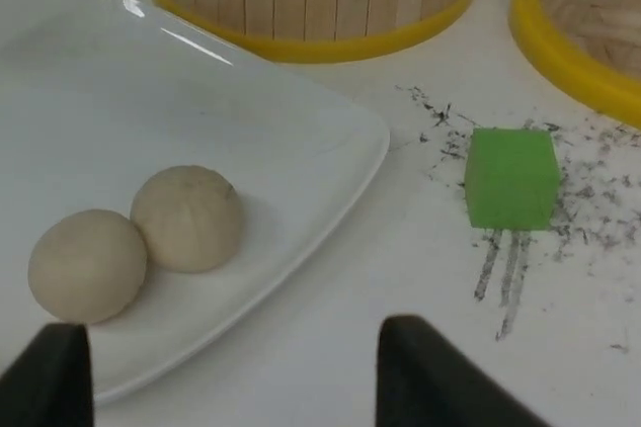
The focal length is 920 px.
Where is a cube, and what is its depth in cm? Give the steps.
Position in the image: (513, 172)
Endpoints: (510, 229), (513, 129)
Size in the image = sqrt((513 - 510)^2 + (229 - 129)^2) = 100 px
Physical size ≈ 4.7 cm
Distance from the camera = focal length * physical size / size in the image = 920 * 4.7 / 100 = 43.2 cm
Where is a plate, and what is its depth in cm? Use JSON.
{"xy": [117, 96], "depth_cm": 52.9}
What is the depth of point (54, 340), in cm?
10.9
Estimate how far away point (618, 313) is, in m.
0.398
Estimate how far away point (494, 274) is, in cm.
41.8
